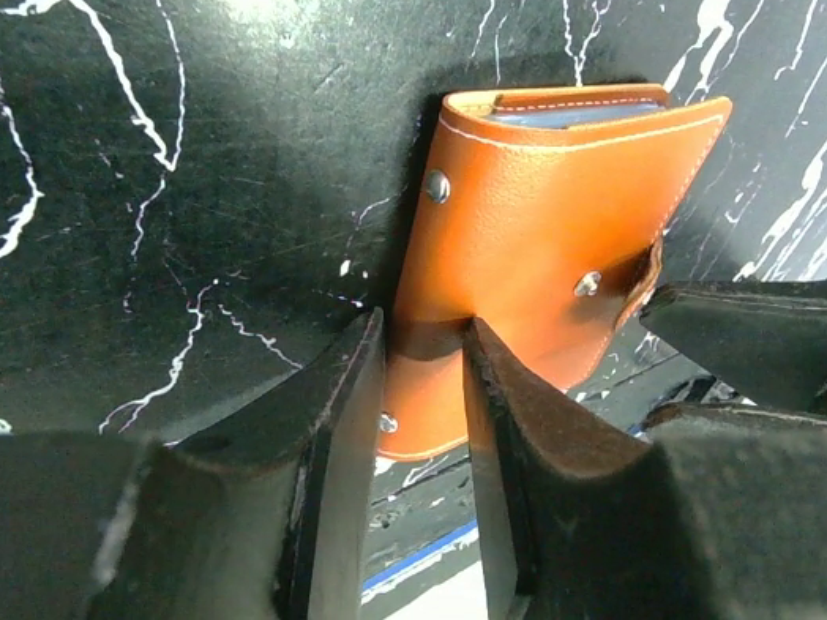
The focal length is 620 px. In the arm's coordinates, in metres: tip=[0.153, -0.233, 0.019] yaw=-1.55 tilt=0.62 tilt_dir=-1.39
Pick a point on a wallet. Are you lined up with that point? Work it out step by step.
Wallet: pixel (553, 190)
Where the gripper would land if it went straight down: (419, 324)
Error right in the image ≈ 0.025 m
Error up in the image ≈ 0.038 m
Image right, in the arm's axes = (cos(yaw), sin(yaw)) = (cos(-1.55), sin(-1.55)) = (0.021, -1.000)
Image up, in the arm's axes = (-sin(yaw), cos(yaw)) = (1.000, 0.021)
Move = error right × image right + error up × image up = 0.025 × (0.021, -1.000) + 0.038 × (1.000, 0.021) = (0.039, -0.024) m
Target = tip + move = (0.153, -0.233) + (0.039, -0.024) = (0.192, -0.257) m
Distance to move = √(0.039² + (-0.024)²) = 0.046 m
Lined up (within 0.02 m)? 0.046 ≥ 0.02, so no
